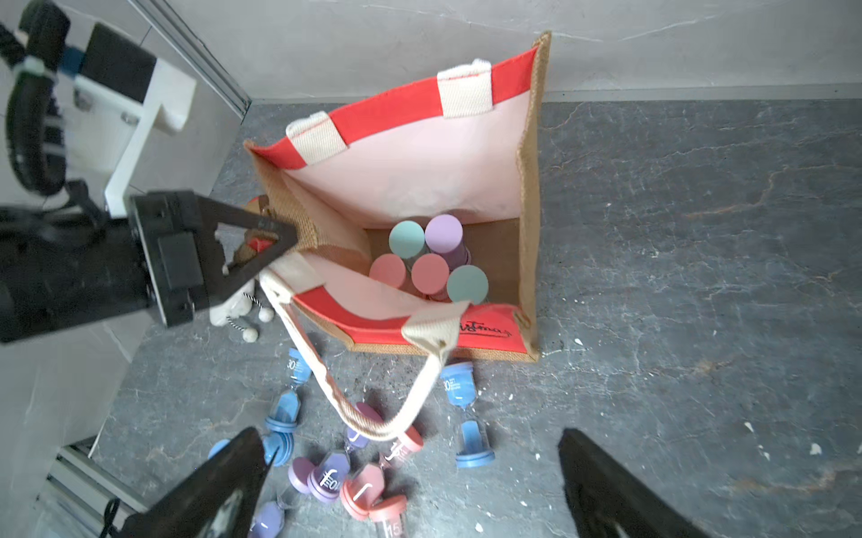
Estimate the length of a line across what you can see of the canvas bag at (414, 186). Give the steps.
Real size: about 29.8 cm
Opposite edges: (382, 93), (475, 358)
Size in pixels = sqrt((475 - 382)^2 + (358 - 93)^2) = 281 px
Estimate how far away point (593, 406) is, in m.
0.342
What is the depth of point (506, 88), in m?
0.217
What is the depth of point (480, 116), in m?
0.240
